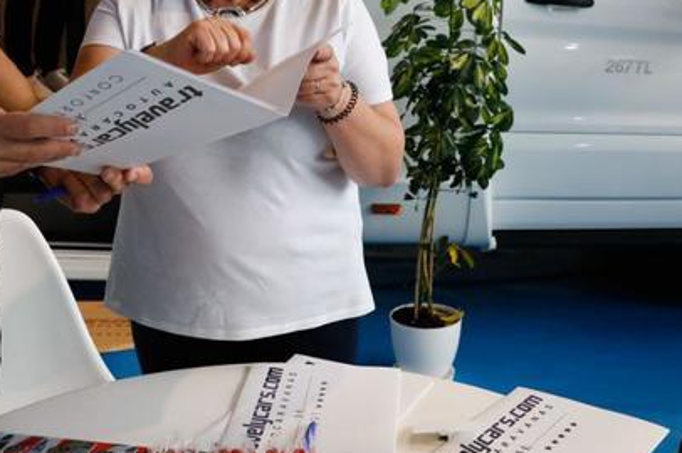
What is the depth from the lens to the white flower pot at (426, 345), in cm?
331.8
